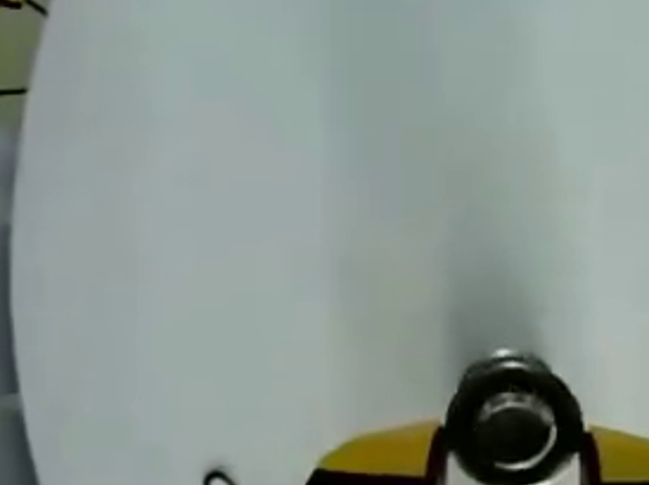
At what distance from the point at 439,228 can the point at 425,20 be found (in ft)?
0.31

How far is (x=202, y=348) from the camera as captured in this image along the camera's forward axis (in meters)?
0.21

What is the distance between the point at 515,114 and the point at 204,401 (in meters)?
0.17

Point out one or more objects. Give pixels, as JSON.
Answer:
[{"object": "metal ring", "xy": [512, 424]}]

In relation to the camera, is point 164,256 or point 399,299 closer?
point 399,299

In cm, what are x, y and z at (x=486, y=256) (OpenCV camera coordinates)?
(5.9, 0.5, 17.7)

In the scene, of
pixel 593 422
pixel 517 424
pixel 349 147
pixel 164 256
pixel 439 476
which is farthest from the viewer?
pixel 164 256

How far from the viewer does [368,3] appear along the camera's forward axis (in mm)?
212

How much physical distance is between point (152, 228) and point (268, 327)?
75 mm

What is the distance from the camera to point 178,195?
0.23m

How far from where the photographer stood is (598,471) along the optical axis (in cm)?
7.5

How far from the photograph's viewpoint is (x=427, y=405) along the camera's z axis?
0.18 metres

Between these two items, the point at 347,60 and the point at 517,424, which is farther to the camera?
the point at 347,60

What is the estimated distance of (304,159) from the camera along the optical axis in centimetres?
20.7

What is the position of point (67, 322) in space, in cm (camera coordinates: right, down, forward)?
(-13.9, 4.2, 23.9)

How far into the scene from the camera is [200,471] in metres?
0.20

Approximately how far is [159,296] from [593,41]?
219 millimetres

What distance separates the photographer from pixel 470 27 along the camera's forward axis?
0.638ft
